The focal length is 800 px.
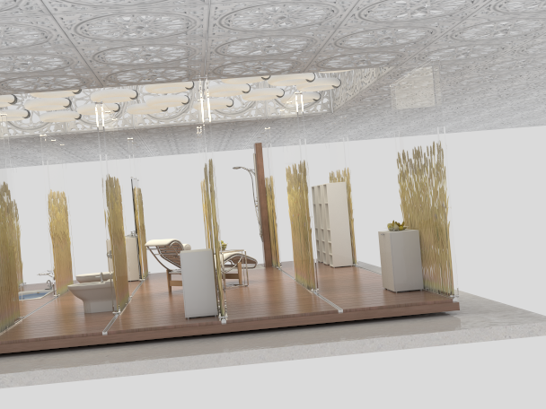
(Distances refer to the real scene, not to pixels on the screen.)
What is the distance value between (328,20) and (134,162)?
773cm

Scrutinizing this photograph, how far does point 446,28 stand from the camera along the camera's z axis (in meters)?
8.09

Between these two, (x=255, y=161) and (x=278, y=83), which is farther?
(x=255, y=161)

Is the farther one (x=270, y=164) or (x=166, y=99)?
(x=270, y=164)

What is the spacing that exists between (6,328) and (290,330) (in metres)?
3.28

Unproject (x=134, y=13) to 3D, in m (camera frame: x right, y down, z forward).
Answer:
(-1.11, -1.53, 6.34)

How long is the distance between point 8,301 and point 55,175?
14.1ft

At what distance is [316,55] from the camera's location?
29.2 ft

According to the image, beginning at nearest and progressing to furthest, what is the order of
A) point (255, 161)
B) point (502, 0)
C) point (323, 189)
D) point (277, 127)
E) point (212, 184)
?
point (502, 0), point (212, 184), point (323, 189), point (255, 161), point (277, 127)

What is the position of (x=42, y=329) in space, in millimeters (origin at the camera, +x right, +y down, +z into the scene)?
(-2575, 1401, 8806)

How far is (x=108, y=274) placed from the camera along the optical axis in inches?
423

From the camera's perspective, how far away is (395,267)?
957cm

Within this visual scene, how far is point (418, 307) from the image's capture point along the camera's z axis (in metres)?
8.54

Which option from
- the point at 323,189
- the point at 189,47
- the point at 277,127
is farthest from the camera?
the point at 277,127

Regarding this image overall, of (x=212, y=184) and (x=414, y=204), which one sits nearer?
(x=212, y=184)

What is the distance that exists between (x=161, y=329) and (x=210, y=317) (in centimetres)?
62

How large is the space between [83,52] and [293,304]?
146 inches

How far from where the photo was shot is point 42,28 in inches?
258

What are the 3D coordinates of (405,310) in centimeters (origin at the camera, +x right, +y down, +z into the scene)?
(141, 113, 852)

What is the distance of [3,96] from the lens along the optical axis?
37.4 ft

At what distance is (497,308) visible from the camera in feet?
28.8

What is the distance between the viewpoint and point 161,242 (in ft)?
37.5

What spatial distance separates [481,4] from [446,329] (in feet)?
9.97
